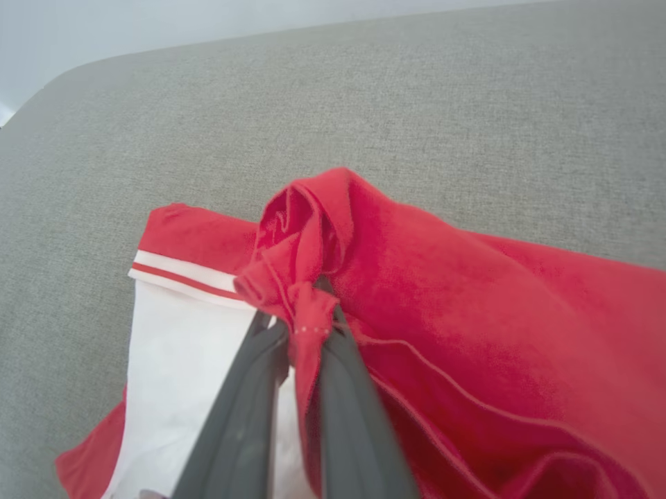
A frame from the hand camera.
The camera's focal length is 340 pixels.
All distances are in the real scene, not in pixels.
The segment joining the point at (137, 357) and the point at (517, 215) has a length of 7.9 inches.
The distance between the lens and the point at (483, 111) is 8.5 inches.
The point at (8, 265) appears at a camera distance of 9.7 inches.
Between the point at (137, 357) and the point at (503, 114), the lens is nearest to the point at (137, 357).
Out of the point at (17, 260) and the point at (517, 215), the one further from the camera is the point at (17, 260).
